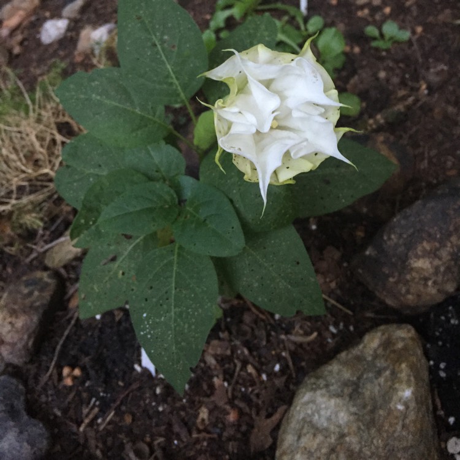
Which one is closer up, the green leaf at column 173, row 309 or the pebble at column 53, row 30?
The green leaf.

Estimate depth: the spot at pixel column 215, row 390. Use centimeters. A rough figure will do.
About 58 centimetres.

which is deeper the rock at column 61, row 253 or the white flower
The rock.

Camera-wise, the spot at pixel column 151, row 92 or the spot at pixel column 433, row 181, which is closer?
The spot at pixel column 151, row 92.

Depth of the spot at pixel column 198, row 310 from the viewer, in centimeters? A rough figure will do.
About 50 centimetres.

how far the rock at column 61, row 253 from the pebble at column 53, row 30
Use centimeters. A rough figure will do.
About 28 centimetres.

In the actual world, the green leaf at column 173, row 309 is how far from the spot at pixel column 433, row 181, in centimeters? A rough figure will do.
About 27 centimetres.

